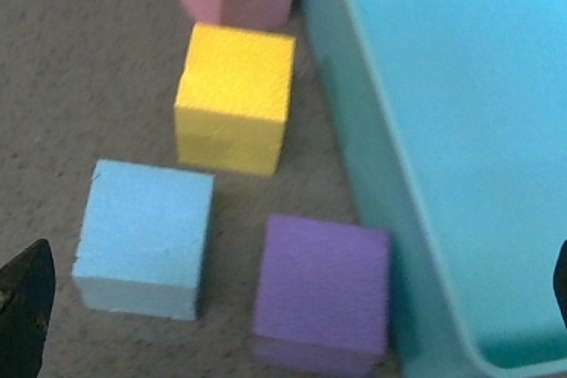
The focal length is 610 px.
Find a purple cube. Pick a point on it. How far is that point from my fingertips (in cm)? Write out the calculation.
Where the fingertips would meet: pixel (291, 257), depth ~ 10.0 cm
Purple cube: pixel (323, 293), depth ~ 27.3 cm
Forward = object depth - fingertip depth = 27.3 - 10.0 = 17.3 cm
Right of the fingertips ~ 2.8 cm
Down from the fingertips ~ 5.5 cm
Distance = sqrt(forward**2 + right**2 + down**2) = sqrt(17.3**2 + 2.8**2 + 5.5**2) = 18.4 cm
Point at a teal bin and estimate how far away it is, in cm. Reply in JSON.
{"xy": [520, 9], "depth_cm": 46.3}
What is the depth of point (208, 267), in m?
0.337
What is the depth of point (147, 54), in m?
0.417
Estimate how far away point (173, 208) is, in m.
0.291
